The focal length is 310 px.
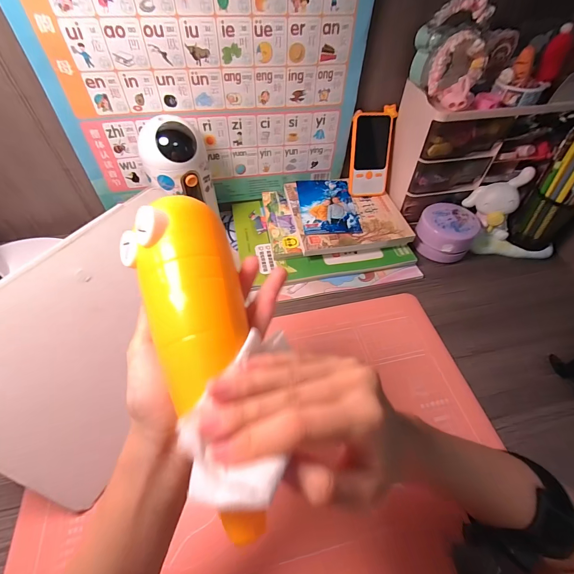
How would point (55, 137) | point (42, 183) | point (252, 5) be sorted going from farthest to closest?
point (42, 183) → point (55, 137) → point (252, 5)

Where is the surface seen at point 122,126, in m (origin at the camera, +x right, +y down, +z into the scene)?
(-0.219, -0.213, 0.411)

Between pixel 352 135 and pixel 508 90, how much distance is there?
0.660 feet

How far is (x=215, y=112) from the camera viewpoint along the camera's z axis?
0.418 m

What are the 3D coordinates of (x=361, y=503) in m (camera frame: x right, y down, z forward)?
(0.034, 0.098, 0.140)

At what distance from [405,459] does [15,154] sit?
0.564 m

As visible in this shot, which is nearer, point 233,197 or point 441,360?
point 441,360

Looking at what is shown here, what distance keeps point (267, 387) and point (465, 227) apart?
418mm

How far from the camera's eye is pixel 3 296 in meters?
0.250

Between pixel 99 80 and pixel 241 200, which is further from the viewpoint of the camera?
pixel 241 200

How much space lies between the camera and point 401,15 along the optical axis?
0.379 meters

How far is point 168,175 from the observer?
0.384 metres

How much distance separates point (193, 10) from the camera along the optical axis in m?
0.335

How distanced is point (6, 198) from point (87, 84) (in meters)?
0.224

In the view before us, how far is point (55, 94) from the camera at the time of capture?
0.367 metres

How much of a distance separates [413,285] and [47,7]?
0.531 m

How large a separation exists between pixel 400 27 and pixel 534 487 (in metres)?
0.499

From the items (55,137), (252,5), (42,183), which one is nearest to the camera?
(252,5)

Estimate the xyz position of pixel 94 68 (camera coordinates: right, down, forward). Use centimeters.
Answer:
(-22.2, -25.3, 35.6)

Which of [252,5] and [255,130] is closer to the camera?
[252,5]

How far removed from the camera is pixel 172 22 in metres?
0.338

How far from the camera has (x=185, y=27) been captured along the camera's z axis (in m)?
0.343

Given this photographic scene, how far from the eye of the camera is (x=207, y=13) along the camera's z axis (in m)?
0.338
